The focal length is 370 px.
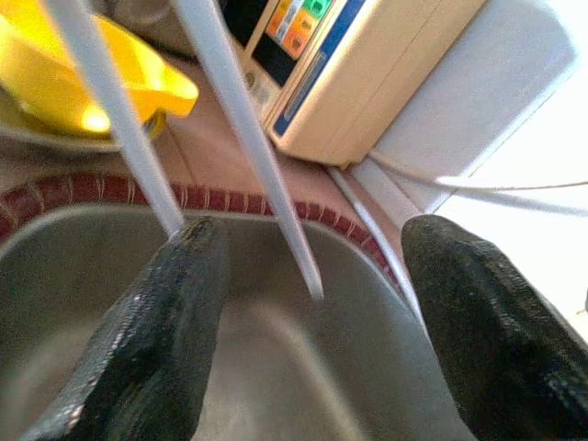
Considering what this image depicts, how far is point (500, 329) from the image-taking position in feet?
0.20

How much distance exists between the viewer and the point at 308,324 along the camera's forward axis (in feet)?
1.35

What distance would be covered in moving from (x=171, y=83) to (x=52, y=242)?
0.451ft

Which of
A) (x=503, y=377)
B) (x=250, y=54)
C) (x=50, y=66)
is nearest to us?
(x=503, y=377)

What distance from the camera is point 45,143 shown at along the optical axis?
0.708 feet

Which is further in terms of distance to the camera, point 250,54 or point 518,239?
point 250,54

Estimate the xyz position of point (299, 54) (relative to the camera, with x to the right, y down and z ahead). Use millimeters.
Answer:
(11, -157, 357)

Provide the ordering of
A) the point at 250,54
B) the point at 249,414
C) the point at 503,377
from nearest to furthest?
the point at 503,377 < the point at 249,414 < the point at 250,54

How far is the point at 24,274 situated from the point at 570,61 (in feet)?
1.58

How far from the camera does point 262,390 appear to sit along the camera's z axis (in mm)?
376

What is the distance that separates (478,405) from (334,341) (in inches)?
13.38

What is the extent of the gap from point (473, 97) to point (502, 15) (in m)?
0.09

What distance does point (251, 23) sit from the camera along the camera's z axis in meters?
0.41

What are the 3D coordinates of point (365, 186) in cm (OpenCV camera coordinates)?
(10.1, -3.8, 48.8)

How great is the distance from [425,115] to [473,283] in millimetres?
414

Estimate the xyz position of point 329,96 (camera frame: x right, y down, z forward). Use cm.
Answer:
(3.9, -11.3, 35.0)

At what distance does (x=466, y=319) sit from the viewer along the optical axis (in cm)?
7.0

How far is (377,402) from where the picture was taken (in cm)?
35.2

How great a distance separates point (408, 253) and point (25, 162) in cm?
21.6

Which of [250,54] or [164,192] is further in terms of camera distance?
[250,54]

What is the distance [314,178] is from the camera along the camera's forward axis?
422mm

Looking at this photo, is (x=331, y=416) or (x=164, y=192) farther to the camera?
(x=331, y=416)

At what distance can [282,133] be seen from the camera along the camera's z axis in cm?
37.3
